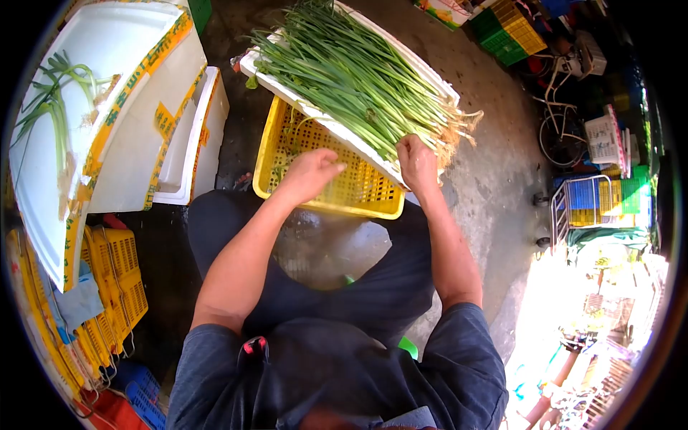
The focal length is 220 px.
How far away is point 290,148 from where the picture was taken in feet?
2.886

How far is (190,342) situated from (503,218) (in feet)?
6.225

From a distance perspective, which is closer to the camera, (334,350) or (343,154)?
(334,350)

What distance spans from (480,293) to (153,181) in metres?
0.790

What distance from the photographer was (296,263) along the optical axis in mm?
891

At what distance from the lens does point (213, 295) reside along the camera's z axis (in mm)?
275

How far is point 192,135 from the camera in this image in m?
0.500

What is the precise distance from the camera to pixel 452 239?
375 mm

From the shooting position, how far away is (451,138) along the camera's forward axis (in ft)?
1.877

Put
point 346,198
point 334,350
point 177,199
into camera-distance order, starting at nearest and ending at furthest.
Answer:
point 334,350, point 177,199, point 346,198

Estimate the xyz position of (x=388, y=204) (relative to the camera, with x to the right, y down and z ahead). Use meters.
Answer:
(0.152, -0.007, 0.666)

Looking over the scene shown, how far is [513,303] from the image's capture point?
1437 millimetres

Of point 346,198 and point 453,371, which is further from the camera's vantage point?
point 346,198

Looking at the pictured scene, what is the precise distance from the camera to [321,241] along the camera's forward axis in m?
0.922

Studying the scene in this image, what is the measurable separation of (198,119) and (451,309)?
77.5 centimetres

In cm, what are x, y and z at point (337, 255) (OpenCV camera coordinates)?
(-0.8, 20.8, 93.0)

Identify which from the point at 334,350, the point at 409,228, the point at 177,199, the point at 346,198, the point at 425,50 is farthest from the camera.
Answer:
the point at 425,50

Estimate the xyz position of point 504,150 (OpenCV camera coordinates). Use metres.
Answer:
(1.370, -0.466, 1.393)

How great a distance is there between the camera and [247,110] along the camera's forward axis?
0.822 metres

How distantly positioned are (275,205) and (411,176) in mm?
255

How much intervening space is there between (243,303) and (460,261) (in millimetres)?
396

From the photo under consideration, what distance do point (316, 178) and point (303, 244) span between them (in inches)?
23.12
